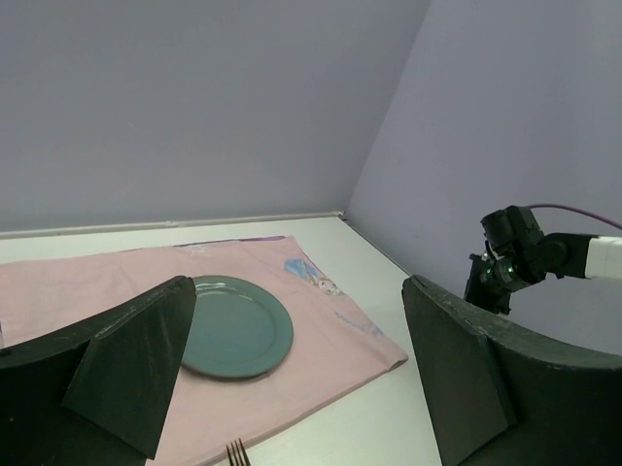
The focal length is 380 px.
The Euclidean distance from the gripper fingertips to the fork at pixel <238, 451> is 39.4 cm.
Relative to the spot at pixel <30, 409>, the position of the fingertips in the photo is higher.
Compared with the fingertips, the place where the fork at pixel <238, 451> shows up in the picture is lower.
